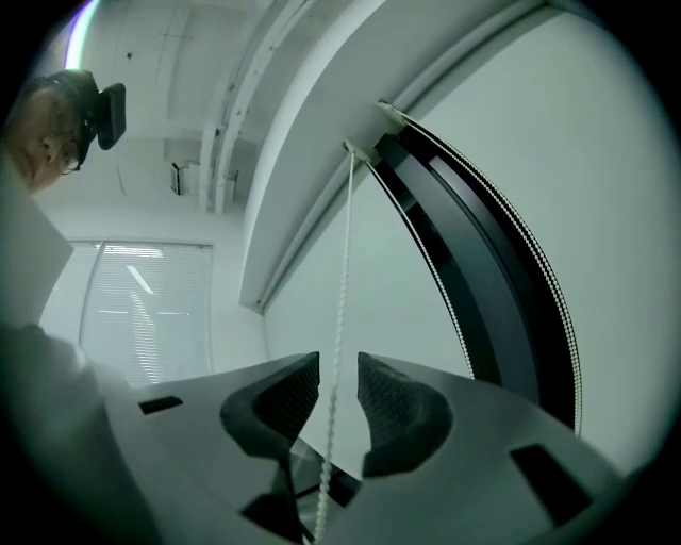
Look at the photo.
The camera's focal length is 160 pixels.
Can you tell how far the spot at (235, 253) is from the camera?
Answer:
The depth is 135.0 cm.
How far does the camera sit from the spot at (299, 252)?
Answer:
The camera is 70.2 cm from the spot at (299, 252).
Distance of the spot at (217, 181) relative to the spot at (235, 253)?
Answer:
They're about 70.5 cm apart.
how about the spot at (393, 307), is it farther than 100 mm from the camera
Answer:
Yes.
